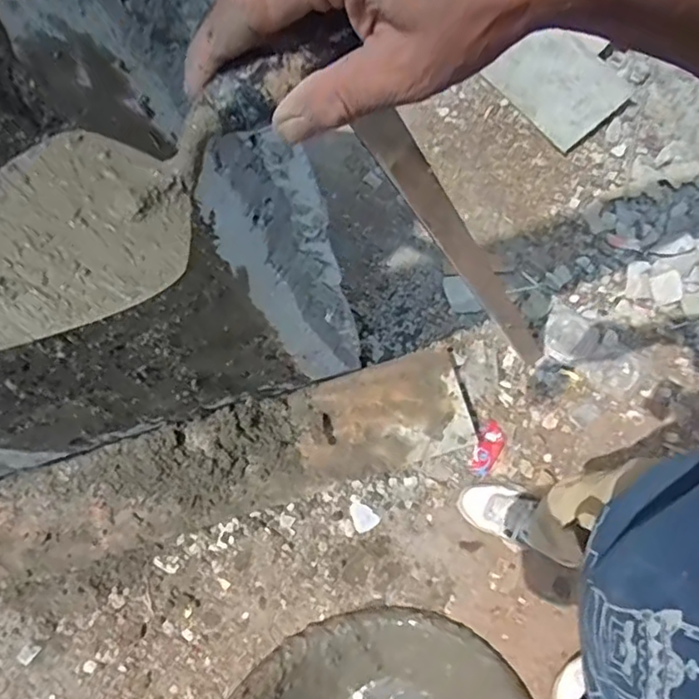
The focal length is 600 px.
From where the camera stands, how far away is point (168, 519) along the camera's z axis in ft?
4.670

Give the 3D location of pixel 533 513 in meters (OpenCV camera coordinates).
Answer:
(0.384, 0.342, 1.248)

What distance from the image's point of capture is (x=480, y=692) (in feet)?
1.516

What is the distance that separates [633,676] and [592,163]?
5.069ft

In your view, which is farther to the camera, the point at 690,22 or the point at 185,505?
the point at 185,505

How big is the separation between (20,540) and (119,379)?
694 mm

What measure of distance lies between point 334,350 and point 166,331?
444 mm

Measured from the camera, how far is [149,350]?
3.084 feet

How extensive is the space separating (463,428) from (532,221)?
1.946 feet

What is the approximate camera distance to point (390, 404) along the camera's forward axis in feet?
4.704

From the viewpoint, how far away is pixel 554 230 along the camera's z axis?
1570 millimetres

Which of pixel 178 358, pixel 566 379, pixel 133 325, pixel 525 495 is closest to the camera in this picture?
pixel 133 325

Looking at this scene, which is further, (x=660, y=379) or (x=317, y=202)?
(x=660, y=379)

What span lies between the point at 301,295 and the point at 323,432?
22.58 inches

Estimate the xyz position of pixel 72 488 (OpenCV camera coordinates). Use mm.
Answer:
(-666, 336, 1444)

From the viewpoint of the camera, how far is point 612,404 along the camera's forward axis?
1.451 m

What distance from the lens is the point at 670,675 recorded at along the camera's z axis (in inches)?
12.20

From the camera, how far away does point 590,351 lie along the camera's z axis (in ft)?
4.899

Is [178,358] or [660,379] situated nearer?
[178,358]

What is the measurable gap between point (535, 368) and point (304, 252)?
871mm

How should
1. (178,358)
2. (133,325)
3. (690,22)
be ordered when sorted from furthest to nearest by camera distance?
(178,358)
(133,325)
(690,22)

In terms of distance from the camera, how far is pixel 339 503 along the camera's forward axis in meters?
1.403

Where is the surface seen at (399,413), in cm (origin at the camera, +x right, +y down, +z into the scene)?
(12.0, 15.2, 142.7)
